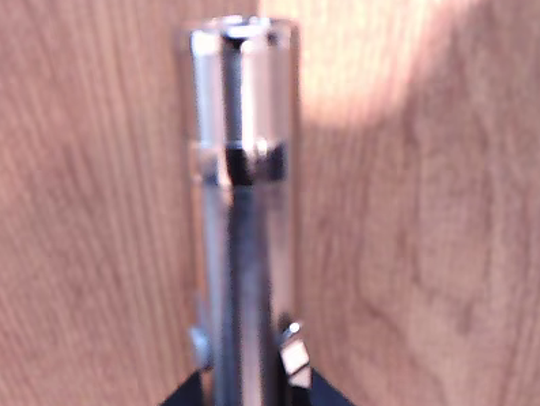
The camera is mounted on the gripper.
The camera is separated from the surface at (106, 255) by 12 centimeters.
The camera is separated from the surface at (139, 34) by 10 centimeters.
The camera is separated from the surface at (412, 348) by 13 centimeters.
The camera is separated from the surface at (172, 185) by 12 centimeters.
